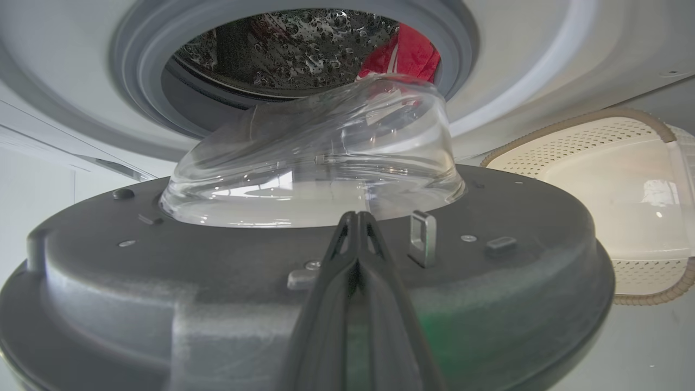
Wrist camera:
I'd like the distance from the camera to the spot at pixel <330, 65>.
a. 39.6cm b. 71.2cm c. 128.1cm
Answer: a
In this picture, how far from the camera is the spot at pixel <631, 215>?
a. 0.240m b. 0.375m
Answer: b
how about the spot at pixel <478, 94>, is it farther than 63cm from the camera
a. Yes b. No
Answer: b
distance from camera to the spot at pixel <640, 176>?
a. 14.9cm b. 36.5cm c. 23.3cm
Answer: b
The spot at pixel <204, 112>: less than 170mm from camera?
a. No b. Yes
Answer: a
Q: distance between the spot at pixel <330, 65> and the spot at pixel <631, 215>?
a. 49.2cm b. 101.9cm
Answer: a
